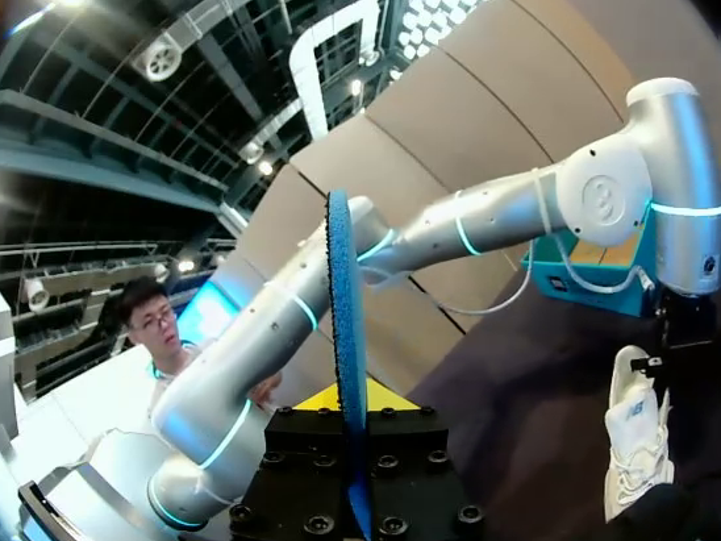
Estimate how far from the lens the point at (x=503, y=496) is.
0.33 m
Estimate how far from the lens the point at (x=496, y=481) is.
0.38 m
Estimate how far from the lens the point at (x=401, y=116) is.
1.74 m
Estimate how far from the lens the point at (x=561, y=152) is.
1.53 m
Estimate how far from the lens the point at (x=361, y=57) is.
5.26 m
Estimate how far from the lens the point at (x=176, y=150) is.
4.82 m
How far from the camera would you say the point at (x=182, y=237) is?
6.74 m
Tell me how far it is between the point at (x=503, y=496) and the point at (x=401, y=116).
2.06 m
